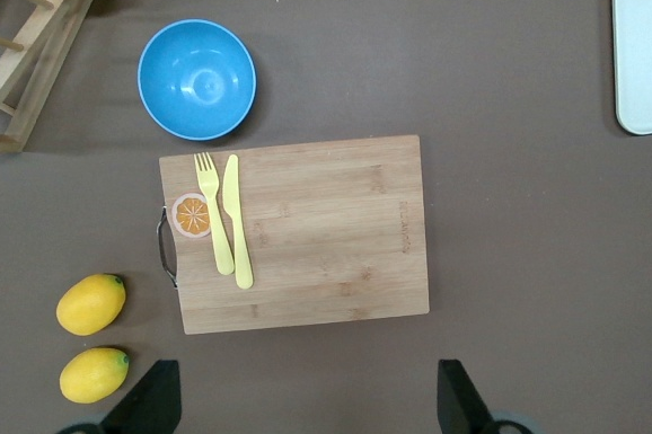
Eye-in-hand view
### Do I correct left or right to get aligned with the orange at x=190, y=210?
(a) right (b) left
b

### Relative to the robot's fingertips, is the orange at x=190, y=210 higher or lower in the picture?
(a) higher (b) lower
a

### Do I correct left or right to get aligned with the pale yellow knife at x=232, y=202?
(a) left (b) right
a

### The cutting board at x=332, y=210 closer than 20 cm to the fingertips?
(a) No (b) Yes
a

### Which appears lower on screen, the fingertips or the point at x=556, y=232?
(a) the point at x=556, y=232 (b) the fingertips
b

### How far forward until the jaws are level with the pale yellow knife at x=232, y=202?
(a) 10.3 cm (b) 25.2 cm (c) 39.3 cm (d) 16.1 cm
c

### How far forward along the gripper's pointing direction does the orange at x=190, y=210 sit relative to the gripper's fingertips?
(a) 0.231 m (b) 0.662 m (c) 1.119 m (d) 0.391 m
d

